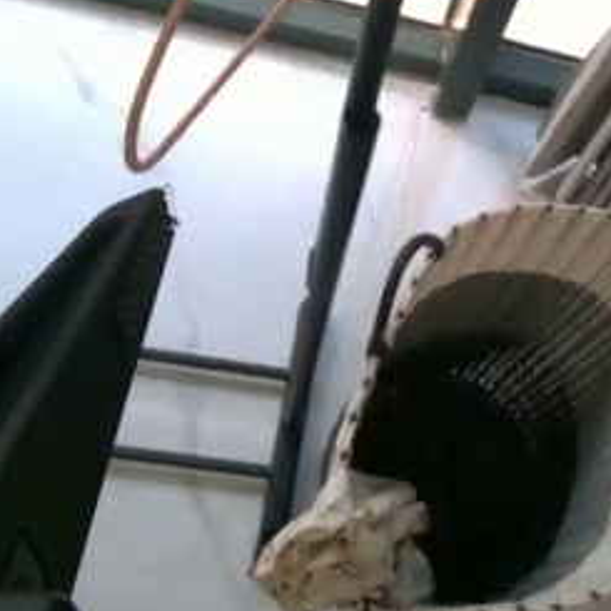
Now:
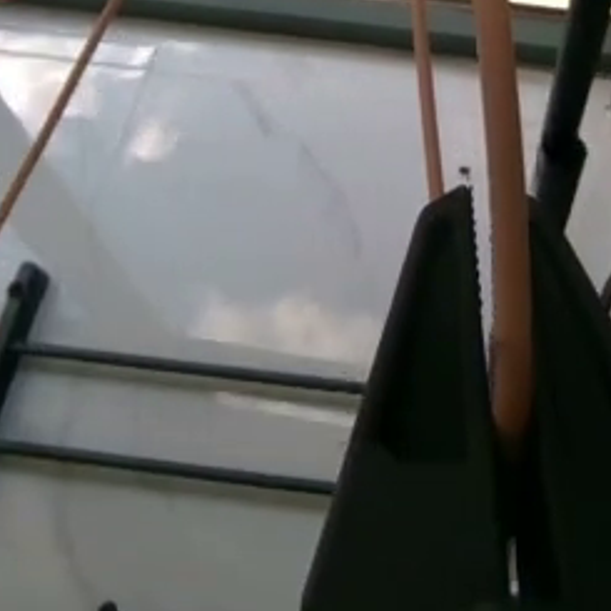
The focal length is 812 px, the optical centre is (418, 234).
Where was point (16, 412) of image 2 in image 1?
out of view
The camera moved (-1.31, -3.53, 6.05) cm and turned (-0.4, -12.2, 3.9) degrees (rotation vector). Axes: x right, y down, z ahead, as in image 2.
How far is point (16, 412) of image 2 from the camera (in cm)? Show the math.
Match in image 1: out of view, so can't triangulate
Depth ≈ 116.1 cm
